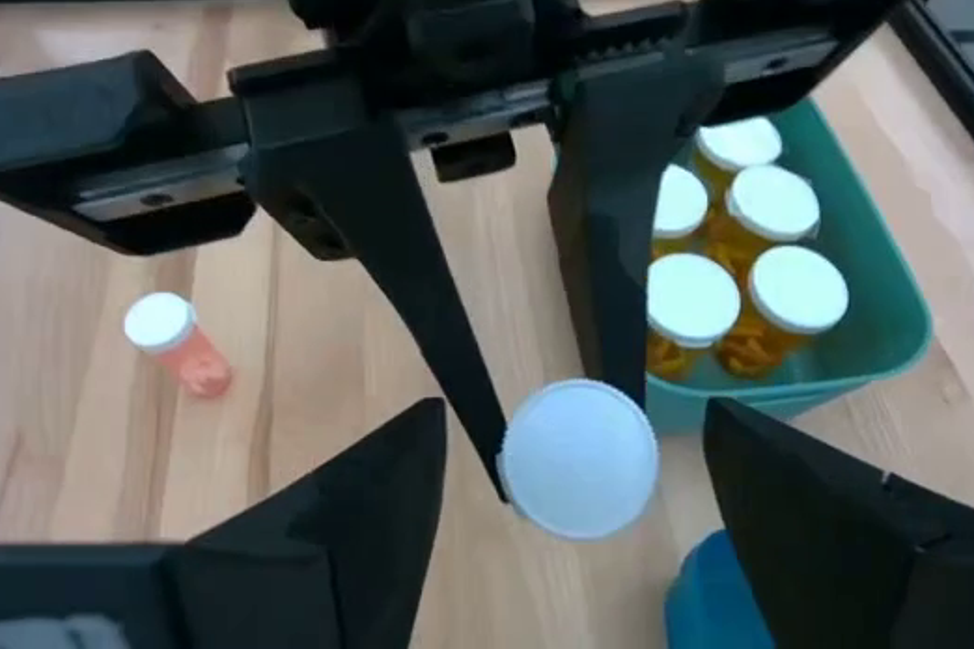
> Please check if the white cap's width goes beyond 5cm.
no
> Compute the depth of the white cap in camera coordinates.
about 10.0cm
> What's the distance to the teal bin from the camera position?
about 29.2cm
